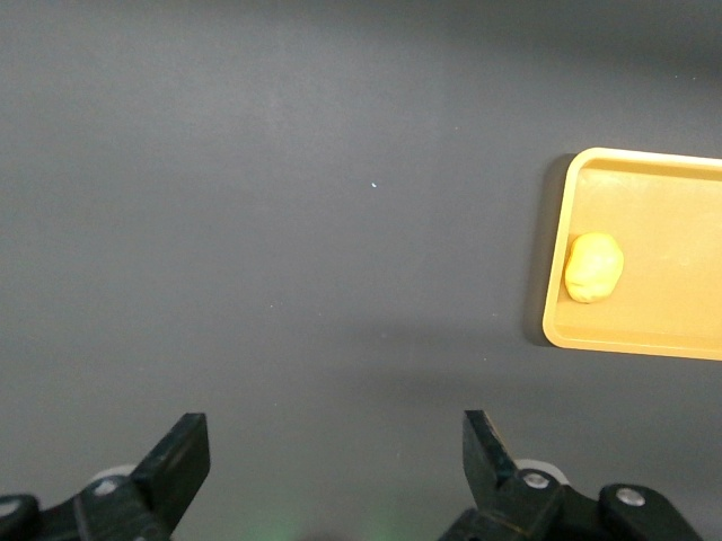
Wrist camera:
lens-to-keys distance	not in this picture
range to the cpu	no cpu visible
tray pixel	(666,339)
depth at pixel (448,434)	63.7 cm
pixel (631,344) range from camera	58.5 cm
